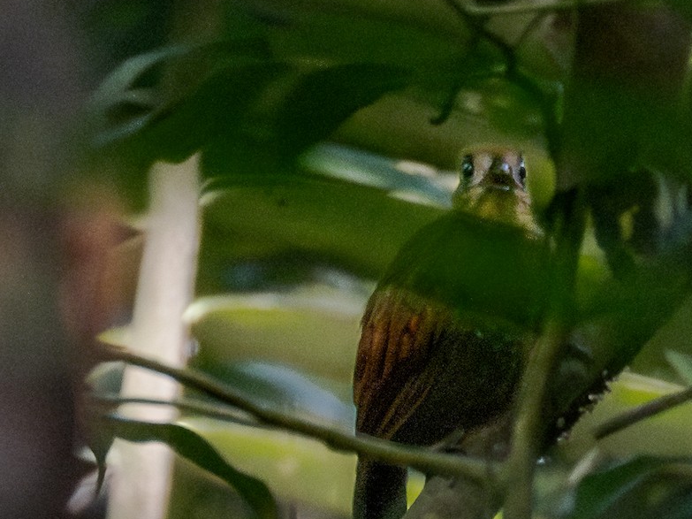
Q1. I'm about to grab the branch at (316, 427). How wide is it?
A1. That'd be about 0.9 centimetres.

